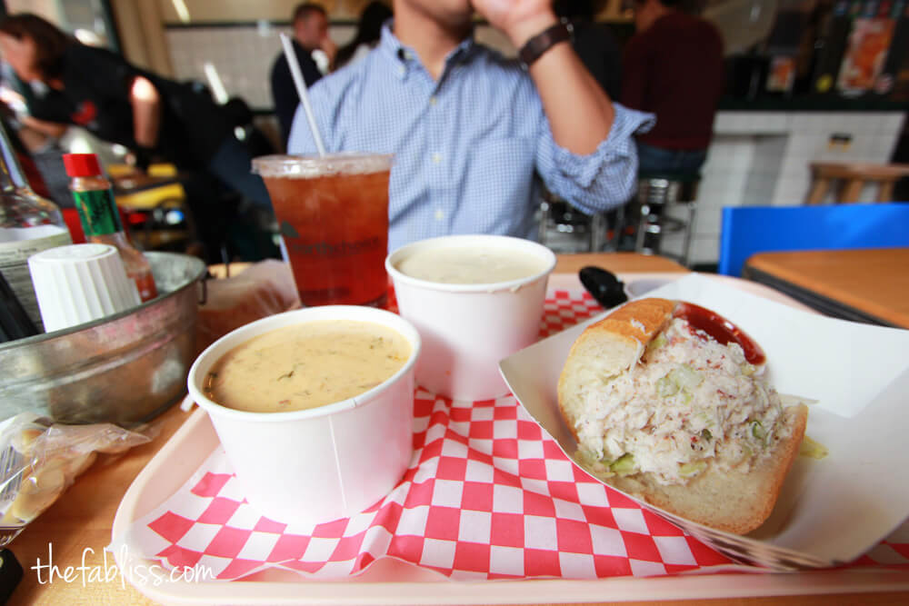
the plastic drink cup at (333, 223)_width ... 7.7 cm
the split-top bread roll depth estimate ... 23.3 cm
the white paper soup cup at (316, 436) width estimate ... 9.7 cm
more distant: the second white paper cup at (471, 317) or the plastic drink cup at (333, 223) ... the plastic drink cup
the second white paper cup at (471, 317) span across ... 9.8 cm
